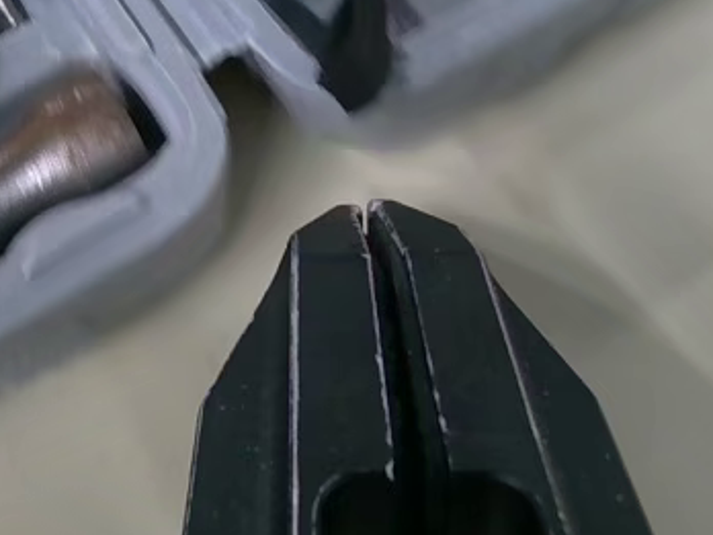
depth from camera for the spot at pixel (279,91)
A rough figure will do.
0.11 meters

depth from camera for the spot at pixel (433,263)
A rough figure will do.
0.08 meters

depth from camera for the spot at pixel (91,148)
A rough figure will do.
0.10 meters

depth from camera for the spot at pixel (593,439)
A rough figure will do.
0.06 meters

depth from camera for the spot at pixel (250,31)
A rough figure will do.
0.10 meters

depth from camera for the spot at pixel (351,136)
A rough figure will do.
0.11 meters

